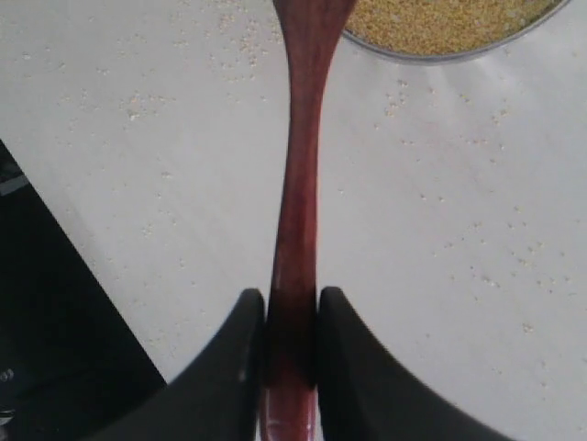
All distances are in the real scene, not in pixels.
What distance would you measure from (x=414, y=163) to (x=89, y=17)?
24.0 centimetres

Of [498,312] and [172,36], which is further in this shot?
[172,36]

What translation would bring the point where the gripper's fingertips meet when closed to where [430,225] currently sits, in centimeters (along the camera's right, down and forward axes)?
(8.3, -1.8, 14.9)

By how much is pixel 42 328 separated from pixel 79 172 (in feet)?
0.400

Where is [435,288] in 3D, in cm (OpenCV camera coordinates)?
(8.7, 5.2, 27.3)

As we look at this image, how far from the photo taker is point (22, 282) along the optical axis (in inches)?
13.61

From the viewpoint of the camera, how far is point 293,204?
4.34 inches

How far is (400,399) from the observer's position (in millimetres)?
70

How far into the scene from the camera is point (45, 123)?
1.092 feet

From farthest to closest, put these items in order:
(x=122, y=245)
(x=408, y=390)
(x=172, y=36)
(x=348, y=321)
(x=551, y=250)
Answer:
1. (x=122, y=245)
2. (x=172, y=36)
3. (x=551, y=250)
4. (x=348, y=321)
5. (x=408, y=390)

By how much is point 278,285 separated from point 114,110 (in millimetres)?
256

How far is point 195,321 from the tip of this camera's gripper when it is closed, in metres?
0.217

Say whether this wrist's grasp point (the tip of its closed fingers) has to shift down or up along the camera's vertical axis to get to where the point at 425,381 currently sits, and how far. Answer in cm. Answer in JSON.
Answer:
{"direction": "down", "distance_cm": 7.9}

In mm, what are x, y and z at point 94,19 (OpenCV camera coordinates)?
(-134, -124, 312)

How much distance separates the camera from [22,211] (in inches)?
13.64

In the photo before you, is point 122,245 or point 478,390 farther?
point 122,245

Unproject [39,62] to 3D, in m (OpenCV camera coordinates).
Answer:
(-0.181, -0.099, 0.328)

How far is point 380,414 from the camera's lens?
0.215ft

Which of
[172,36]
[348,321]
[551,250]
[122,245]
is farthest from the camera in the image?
[122,245]

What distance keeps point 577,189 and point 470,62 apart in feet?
0.294

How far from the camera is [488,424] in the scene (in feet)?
0.902

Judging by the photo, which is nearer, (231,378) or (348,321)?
(231,378)

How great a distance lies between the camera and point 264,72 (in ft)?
0.935

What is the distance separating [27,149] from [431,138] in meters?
0.288

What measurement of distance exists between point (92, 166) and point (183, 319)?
127 millimetres

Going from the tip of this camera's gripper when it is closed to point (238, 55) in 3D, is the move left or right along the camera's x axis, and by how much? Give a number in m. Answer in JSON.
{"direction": "left", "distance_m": 0.033}

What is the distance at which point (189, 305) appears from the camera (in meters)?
0.319
